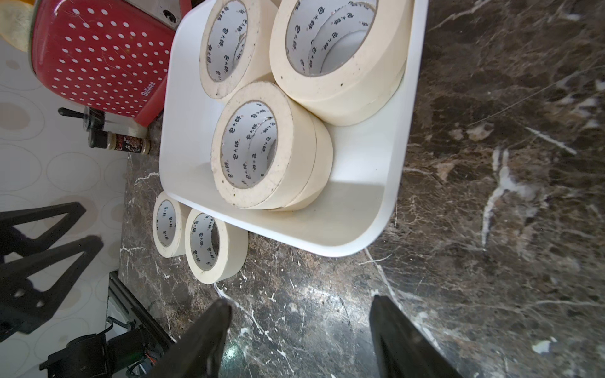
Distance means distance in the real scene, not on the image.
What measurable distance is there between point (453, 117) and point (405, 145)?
3.35 inches

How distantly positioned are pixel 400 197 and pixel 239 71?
0.648 ft

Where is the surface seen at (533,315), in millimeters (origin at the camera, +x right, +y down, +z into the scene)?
(163, 84, 149)

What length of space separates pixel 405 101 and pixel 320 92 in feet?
0.202

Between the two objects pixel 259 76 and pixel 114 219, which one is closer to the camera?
pixel 259 76

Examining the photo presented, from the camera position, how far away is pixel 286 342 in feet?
0.885

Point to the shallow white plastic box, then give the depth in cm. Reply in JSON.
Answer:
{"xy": [360, 203], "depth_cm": 21.8}

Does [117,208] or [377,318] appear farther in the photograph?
[117,208]

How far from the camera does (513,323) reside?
15.4 centimetres

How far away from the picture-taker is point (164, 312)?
0.461 m

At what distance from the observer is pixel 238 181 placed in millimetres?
221

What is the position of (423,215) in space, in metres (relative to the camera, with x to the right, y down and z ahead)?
(0.109, 0.024, 0.190)

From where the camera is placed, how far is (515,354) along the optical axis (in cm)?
15.3

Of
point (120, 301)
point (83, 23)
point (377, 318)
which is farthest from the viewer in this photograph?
point (120, 301)

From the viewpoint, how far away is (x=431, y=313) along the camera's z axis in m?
0.183

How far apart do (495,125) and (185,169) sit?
1.289 feet

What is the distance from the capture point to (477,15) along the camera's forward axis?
6.83 inches

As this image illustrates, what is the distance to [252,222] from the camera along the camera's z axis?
0.211m
